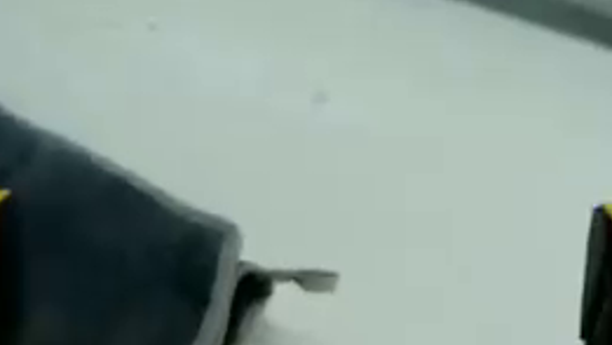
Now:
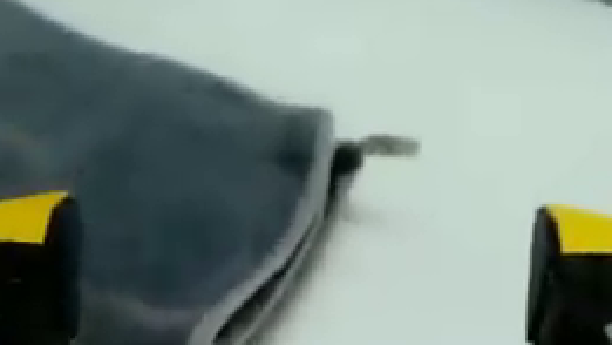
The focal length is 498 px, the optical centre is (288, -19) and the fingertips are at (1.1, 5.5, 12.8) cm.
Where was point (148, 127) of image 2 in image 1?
[41, 234]
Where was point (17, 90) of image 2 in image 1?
out of view
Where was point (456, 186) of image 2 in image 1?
[388, 289]
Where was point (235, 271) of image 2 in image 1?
out of view
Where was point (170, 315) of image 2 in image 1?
out of view
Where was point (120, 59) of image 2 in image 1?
[23, 143]
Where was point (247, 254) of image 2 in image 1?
out of view
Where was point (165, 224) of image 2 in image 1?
out of view
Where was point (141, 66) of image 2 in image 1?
[44, 154]
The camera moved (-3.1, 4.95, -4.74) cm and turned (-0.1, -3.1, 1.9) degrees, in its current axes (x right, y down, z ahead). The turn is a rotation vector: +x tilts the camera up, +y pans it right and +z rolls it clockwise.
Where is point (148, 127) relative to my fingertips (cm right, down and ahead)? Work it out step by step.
Match in image 1: (41, 234)
Lens distortion: too large to triangulate
Depth ≈ 24.9 cm
Right of the camera ≈ -7.4 cm
Down from the camera ≈ 7.8 cm
From the fingertips = (right, down, depth) − fingertips = (-7.4, 7.8, 24.9) − (1.1, 5.5, 12.8) = (-8.5, 2.3, 12.1) cm
If I closed now, would that point be between the fingertips? no
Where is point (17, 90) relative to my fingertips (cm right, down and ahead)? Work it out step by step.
Match in image 1: out of view, so can't triangulate
Depth ≈ 25.7 cm
Right of the camera ≈ -16.0 cm
Down from the camera ≈ 6.4 cm
From the fingertips = (right, down, depth) − fingertips = (-16.0, 6.4, 25.7) − (1.1, 5.5, 12.8) = (-17.1, 0.9, 12.9) cm
If I closed now, would that point be between the fingertips? no
